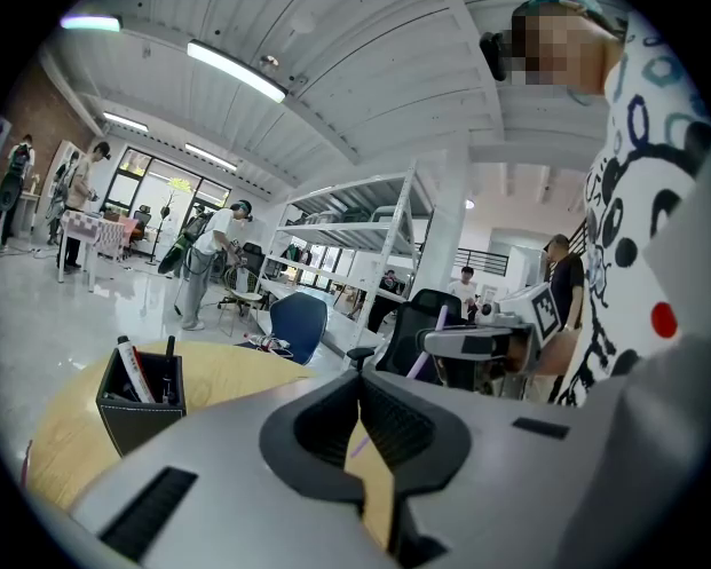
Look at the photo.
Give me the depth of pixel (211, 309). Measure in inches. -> 85.3 in.
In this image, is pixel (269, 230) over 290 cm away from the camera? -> Yes.
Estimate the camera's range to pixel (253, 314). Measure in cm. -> 221.8 cm.
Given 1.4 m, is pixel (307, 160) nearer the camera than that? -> No.
